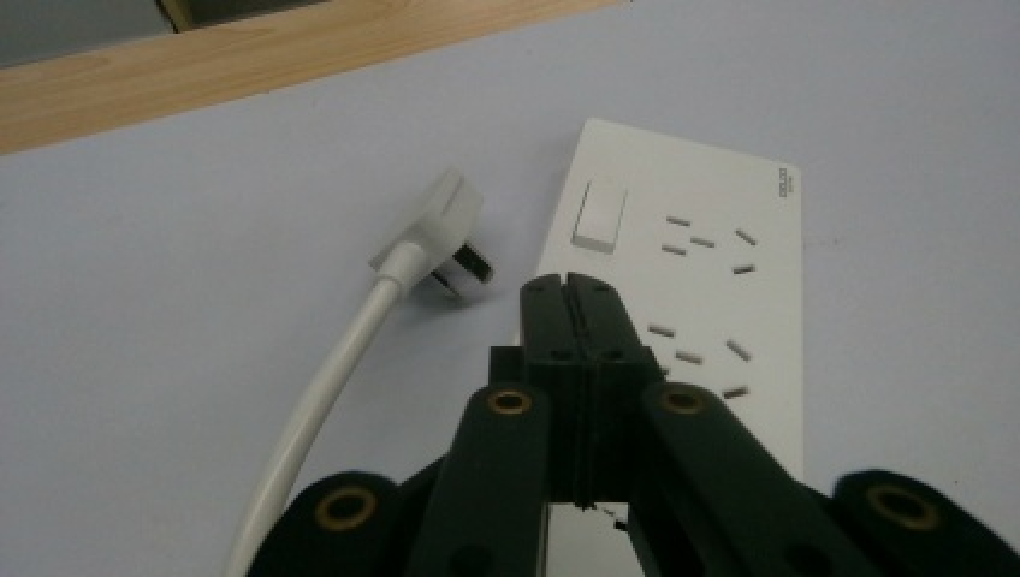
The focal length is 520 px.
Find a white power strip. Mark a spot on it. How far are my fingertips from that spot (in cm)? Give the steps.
Where the fingertips would meet: at (554, 323), depth ≈ 11.4 cm
White power strip: at (677, 212), depth ≈ 18.2 cm
Ahead = object depth - fingertip depth = 18.2 - 11.4 = 6.8 cm
Right of the fingertips ≈ 4.9 cm
Down from the fingertips ≈ -3.4 cm
Total distance = √(ahead² + right² + down²) = √(6.8² + 4.9² + (-3.4)²) = 9.0 cm
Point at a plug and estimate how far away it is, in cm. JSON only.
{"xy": [427, 239], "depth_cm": 15.9}
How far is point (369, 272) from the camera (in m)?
0.193
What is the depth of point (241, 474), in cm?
15.5
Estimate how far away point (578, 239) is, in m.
0.171
